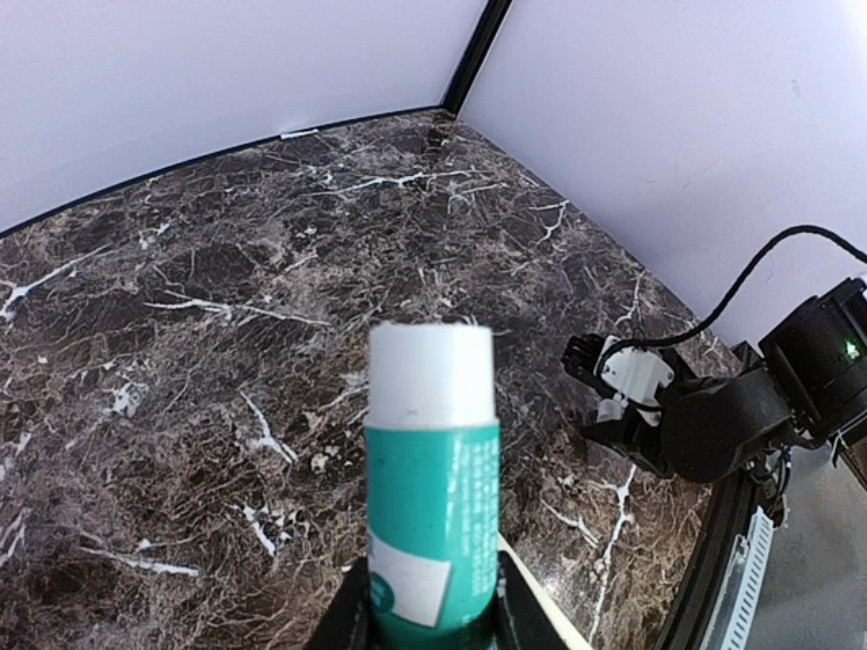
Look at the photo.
Query: Tell me how wide the white cap at pixel [431, 371] is. Reply in plain English.
Result: Best guess: 2.0 centimeters.
Query: I need the actual distance from the teal glue stick at pixel [431, 427] to the white cap at pixel [431, 371], not the on-screen one. Reply in plain English.
Result: Best guess: 0.9 centimeters.
Query: Checking: how far is the teal glue stick at pixel [431, 427] from my camera right now? Reply in plain English.
Result: That's 7.1 centimeters.
Query: Find the depth of the white cap at pixel [431, 371]. Reply in plain English.
Result: Somewhere near 7.3 centimeters.
